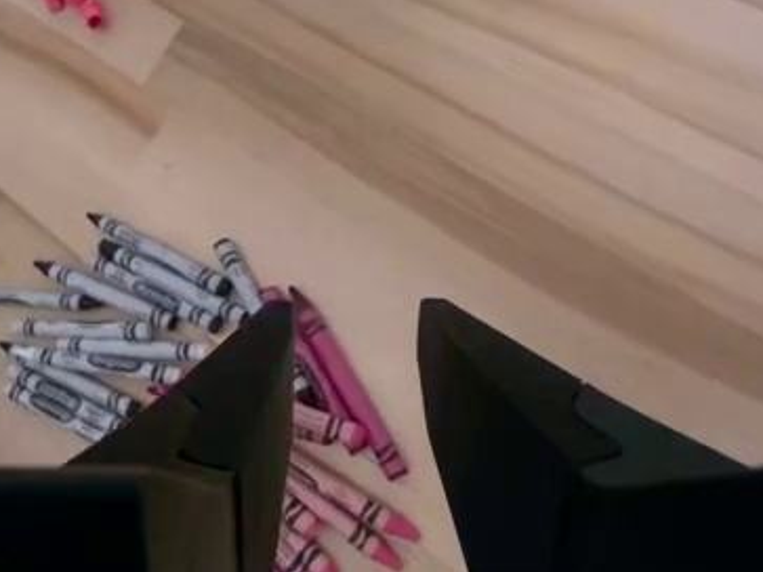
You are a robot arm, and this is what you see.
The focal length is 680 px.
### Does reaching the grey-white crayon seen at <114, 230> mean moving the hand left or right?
Left

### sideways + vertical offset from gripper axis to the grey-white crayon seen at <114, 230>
Left 10.4 cm, down 7.7 cm

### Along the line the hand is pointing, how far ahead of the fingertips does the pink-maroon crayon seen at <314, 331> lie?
About 16.5 cm

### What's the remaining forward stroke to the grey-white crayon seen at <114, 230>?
About 22.5 cm

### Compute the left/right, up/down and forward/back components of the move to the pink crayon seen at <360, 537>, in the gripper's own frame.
Right 1.4 cm, down 16.3 cm, forward 11.2 cm

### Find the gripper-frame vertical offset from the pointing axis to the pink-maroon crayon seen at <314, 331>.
Down 10.0 cm

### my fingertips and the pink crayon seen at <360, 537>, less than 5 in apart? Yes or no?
No

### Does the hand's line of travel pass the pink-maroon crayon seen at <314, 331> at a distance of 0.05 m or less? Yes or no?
No

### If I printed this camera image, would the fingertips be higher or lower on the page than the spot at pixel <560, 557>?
Higher

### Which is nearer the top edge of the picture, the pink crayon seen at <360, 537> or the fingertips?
The fingertips

